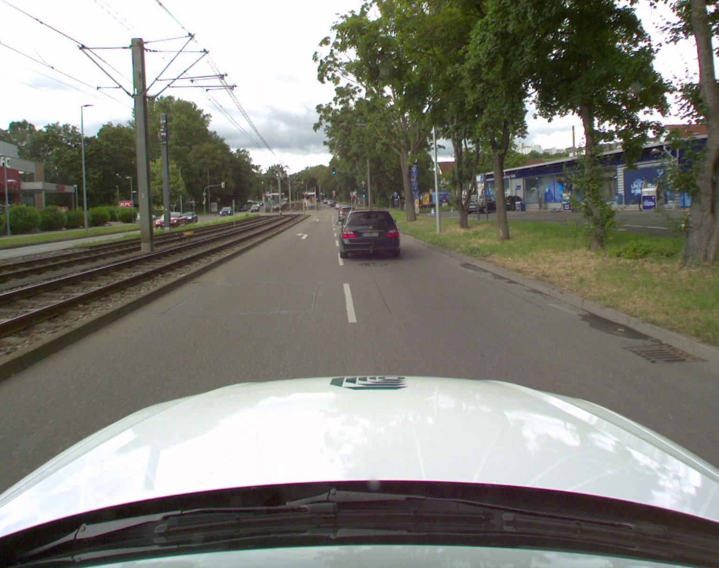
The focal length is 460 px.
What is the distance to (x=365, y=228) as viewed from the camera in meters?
12.4

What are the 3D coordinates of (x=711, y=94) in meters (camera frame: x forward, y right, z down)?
(6.20, 5.08, -2.68)

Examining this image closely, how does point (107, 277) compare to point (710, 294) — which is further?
point (107, 277)

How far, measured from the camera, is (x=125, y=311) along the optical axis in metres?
6.77

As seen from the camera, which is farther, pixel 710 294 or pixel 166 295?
pixel 166 295

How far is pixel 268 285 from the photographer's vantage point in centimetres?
909

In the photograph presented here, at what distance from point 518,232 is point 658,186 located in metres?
7.13

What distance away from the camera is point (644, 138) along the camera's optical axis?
965 cm

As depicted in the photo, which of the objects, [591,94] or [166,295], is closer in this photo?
[166,295]

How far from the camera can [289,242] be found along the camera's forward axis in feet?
65.6

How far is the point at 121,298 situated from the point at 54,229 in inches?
1634

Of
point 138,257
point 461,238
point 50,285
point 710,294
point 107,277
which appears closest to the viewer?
point 710,294

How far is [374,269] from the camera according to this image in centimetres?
1133

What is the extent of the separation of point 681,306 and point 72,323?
7476 mm

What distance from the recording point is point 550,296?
24.6 ft

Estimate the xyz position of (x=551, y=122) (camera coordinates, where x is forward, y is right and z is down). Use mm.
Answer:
(14804, 6529, -5385)

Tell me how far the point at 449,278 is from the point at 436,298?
6.78ft

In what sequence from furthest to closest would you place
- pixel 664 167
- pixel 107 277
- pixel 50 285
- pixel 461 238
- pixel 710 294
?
pixel 461 238, pixel 107 277, pixel 50 285, pixel 664 167, pixel 710 294

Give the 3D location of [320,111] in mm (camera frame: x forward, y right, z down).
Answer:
(31482, -2801, -12289)

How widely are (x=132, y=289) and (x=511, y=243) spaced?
9612mm

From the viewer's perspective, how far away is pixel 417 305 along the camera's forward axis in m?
7.19

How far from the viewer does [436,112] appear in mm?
15450

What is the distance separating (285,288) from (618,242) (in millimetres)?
7437
